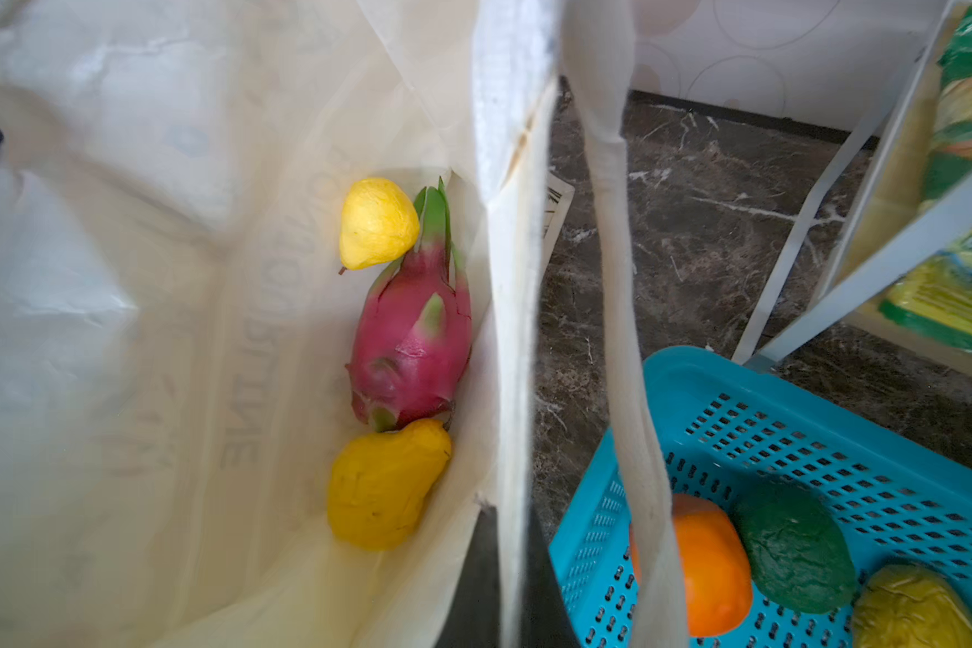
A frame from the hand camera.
Operator: Suppose you drive the end effector forward by 200 mm. Would you still come up short of the pink dragon fruit at column 415, row 334? Return a boolean.
Robot: false
Operator: Which way, and how far, should the hand shift sideways to be centered on the pink dragon fruit at column 415, row 334? Reply in plain English.
Robot: That's 51 mm left.
